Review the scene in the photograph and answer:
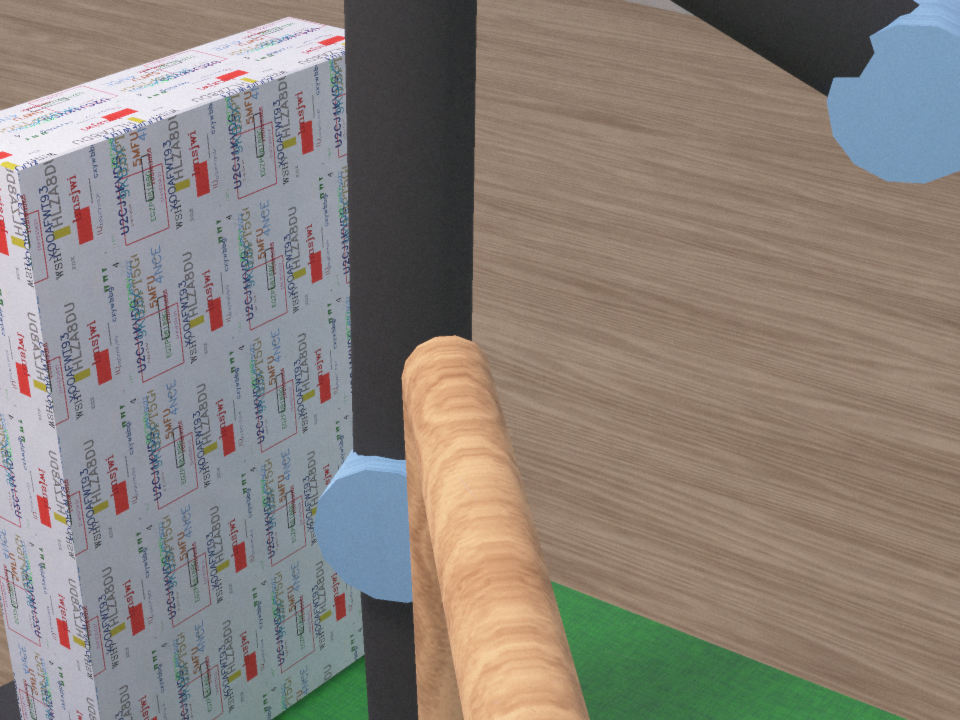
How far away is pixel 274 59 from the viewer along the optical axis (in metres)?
0.732

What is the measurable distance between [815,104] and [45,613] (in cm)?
297.0

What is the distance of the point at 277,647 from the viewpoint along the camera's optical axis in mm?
812

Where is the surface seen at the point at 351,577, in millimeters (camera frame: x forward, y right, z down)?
(654, -47, 80)

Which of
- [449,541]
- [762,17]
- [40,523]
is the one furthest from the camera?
[40,523]

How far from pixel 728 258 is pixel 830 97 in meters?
2.265

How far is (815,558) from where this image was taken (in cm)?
207.1

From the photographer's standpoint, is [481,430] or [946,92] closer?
[481,430]

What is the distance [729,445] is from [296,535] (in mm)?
1566

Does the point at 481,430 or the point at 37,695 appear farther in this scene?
the point at 37,695

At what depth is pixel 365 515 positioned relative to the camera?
2.100 feet

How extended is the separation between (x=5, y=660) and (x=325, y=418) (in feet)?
4.126

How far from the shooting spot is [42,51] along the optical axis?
12.987 ft

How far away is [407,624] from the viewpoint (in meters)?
0.669

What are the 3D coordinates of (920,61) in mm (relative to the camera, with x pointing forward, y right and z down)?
(590, 146, -99)

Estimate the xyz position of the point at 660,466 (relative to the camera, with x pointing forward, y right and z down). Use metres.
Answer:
(2.268, 0.231, 0.136)

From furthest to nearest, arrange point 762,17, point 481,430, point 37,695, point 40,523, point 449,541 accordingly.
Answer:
point 37,695
point 40,523
point 762,17
point 481,430
point 449,541

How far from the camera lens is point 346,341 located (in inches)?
31.13

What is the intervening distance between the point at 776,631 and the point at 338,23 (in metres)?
2.496

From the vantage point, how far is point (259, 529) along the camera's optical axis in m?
0.779

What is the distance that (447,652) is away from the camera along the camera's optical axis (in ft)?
1.825
